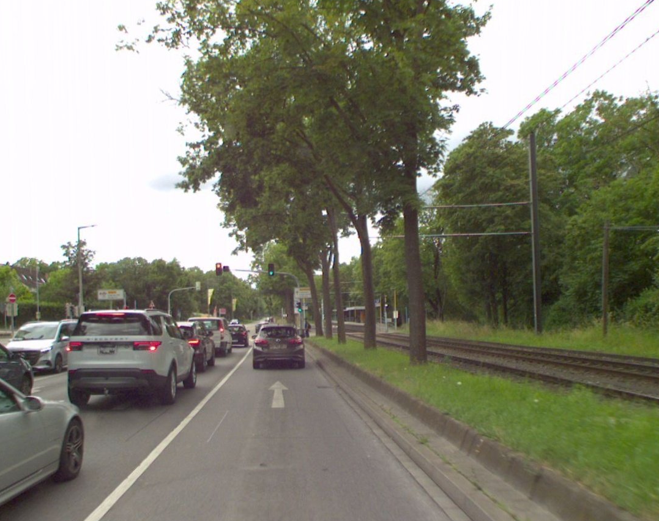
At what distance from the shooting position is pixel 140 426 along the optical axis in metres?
8.52

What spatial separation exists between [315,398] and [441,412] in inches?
191

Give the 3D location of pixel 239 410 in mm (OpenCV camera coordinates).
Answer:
(-1601, 2572, 9953)

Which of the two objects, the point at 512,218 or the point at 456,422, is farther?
the point at 512,218

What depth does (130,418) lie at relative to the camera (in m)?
9.36

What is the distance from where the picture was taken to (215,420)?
902cm

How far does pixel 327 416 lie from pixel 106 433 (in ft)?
11.2

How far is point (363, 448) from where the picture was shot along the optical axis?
6.98 metres

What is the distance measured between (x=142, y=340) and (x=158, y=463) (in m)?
4.41

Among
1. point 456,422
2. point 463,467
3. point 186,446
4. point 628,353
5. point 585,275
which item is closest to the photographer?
point 463,467

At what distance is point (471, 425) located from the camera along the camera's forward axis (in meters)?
6.28

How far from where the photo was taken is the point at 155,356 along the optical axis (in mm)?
10499

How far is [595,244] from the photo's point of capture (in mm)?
29737

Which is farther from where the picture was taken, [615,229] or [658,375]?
[615,229]

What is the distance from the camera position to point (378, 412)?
906cm

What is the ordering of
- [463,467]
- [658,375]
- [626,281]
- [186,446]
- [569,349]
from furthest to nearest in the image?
[626,281] → [569,349] → [658,375] → [186,446] → [463,467]

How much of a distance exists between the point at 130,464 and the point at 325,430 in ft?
9.48

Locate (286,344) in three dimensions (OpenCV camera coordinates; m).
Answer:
(-1.48, 2.72, 18.91)

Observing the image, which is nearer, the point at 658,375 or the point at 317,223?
the point at 658,375

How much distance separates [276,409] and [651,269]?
24.1m

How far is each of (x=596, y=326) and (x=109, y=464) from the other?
77.0ft

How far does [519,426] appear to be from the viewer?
18.0ft

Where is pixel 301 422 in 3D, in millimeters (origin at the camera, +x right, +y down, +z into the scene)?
(-462, 2442, 8863)
